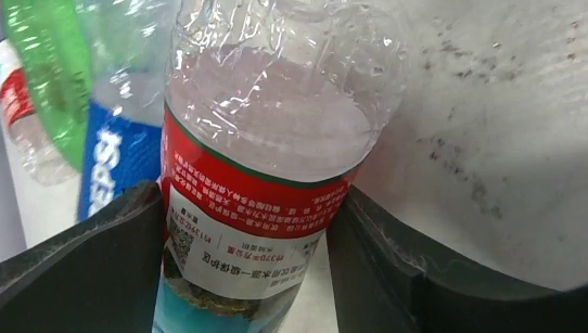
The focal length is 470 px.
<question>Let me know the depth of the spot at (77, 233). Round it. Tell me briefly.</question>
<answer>0.09 metres or so.</answer>
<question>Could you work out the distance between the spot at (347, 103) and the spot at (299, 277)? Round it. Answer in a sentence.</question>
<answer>My estimate is 0.06 metres.</answer>
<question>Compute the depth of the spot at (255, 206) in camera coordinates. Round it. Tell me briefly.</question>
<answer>Looks like 0.11 metres.</answer>
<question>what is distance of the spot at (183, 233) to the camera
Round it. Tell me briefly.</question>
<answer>Looks like 0.12 metres.</answer>
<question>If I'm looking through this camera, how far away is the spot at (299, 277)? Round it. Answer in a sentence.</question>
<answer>It's about 0.14 metres away.</answer>
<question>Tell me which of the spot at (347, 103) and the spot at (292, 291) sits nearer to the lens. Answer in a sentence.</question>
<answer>The spot at (347, 103) is closest.</answer>
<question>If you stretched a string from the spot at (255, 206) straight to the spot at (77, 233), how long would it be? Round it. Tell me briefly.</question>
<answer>Around 0.04 metres.</answer>
